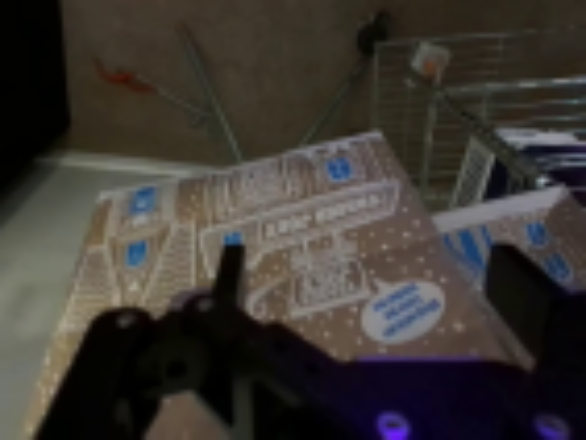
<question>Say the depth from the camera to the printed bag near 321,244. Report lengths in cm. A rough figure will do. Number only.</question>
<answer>34</answer>
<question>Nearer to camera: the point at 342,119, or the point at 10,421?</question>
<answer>point at 10,421</answer>
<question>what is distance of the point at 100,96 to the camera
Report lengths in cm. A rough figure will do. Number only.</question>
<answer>143</answer>
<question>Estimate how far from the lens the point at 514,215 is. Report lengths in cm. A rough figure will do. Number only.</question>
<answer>47</answer>
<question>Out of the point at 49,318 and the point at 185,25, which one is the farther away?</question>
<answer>point at 185,25</answer>
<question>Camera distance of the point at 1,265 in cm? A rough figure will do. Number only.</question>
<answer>100</answer>
